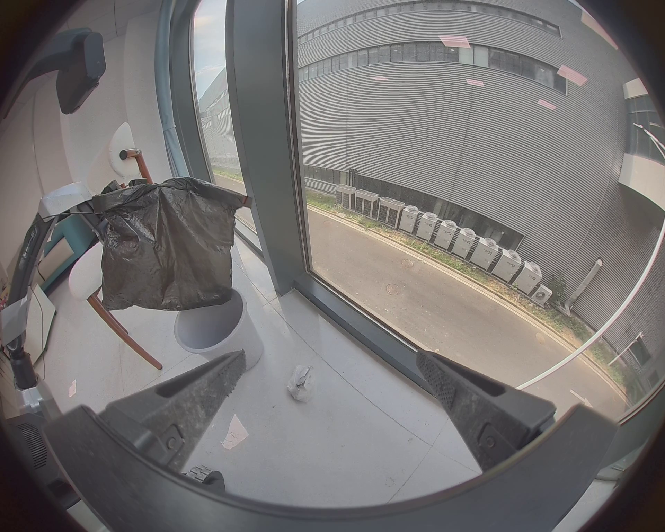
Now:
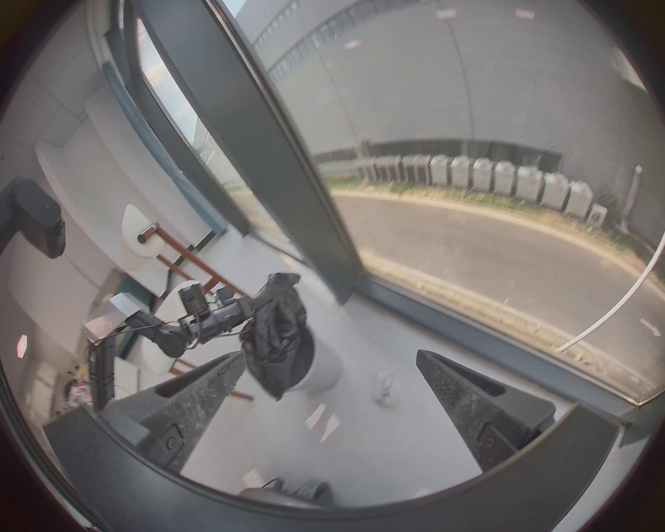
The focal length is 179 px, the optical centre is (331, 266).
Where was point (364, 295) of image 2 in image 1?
[303, 293]
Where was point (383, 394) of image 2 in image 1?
[297, 385]
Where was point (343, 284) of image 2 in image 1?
[287, 278]
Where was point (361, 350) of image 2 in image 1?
[285, 341]
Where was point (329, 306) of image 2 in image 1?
[267, 295]
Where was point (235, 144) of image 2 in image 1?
[245, 111]
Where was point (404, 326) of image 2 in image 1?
[332, 328]
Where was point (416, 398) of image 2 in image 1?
[330, 398]
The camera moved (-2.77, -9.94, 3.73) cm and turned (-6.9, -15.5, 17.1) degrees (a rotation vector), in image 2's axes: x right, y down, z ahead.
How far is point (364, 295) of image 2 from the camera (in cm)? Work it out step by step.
Same point in image 1: (303, 293)
Lens distortion: small
Corrected for the turn = (303, 293) rotated by (6.9, 15.5, -17.1) degrees = (357, 271)
Disparity in y = 271 − 295 = -24 px
Pixels from centre = 271 − 266 = 5 px
Depth = (focal length × move down − pixels from centre × move ahead) ÷ disparity = (179 × (-9.94) − 5 × 3.73) ÷ (-24) = (-1779.26 − 18.65) ÷ (-24) = -1797.91 ÷ (-24) = 74.9 cm
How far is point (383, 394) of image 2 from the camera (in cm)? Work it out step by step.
Same point in image 1: (297, 385)
Lens distortion: too large to triangulate
Depth ≈ 49.0 cm
